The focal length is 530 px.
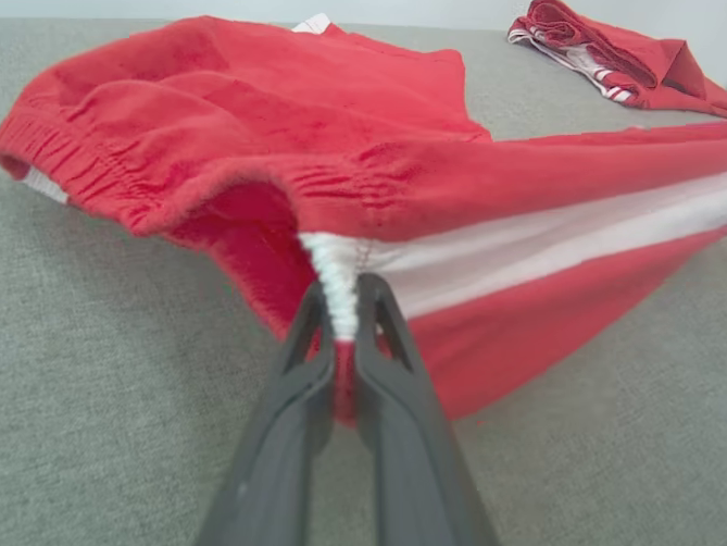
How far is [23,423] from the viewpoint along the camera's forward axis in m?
0.149

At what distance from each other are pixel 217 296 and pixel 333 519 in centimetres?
9.0

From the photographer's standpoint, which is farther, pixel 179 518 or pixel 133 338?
pixel 133 338

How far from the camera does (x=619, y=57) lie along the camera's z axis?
1.559 feet

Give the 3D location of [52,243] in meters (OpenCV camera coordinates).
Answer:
(-0.118, -0.011, 0.194)

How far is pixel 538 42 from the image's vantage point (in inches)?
21.33

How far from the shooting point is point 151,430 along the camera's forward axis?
0.159m

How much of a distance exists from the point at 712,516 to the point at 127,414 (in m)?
0.215

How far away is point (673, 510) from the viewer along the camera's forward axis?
196 mm

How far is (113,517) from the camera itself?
0.141 metres

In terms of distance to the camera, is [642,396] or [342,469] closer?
[342,469]

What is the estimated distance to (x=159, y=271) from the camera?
0.198 meters

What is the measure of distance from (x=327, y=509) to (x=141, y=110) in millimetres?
154

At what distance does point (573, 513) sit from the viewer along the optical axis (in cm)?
18.4

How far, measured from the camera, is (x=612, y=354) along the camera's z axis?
241 millimetres

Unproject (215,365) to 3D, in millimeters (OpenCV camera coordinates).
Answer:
(-51, 32, 180)

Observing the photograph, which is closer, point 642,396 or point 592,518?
point 592,518

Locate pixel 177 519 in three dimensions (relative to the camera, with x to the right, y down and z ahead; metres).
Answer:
(-0.053, 0.070, 0.146)

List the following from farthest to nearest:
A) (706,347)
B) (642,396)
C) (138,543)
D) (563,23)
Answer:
(563,23) → (706,347) → (642,396) → (138,543)

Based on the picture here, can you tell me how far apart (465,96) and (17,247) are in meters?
0.318

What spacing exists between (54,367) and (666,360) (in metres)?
0.256

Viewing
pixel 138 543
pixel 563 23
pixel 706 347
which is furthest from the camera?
pixel 563 23

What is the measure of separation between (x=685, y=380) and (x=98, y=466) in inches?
9.66
